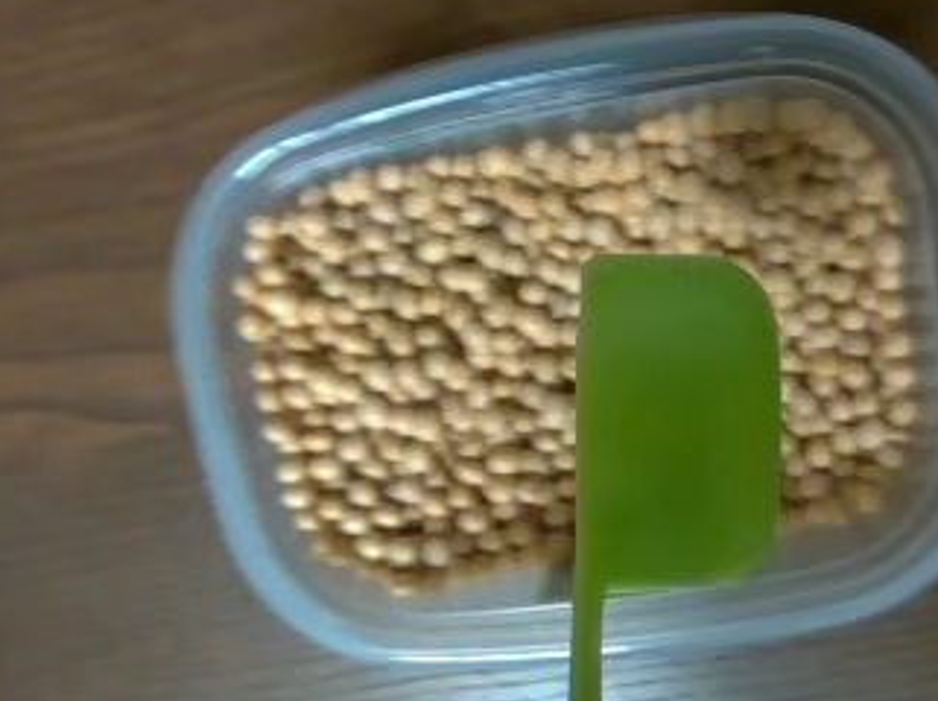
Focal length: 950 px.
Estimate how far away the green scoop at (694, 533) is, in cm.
11.1
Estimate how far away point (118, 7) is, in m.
0.253
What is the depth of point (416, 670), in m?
0.284
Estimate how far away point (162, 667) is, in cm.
29.7
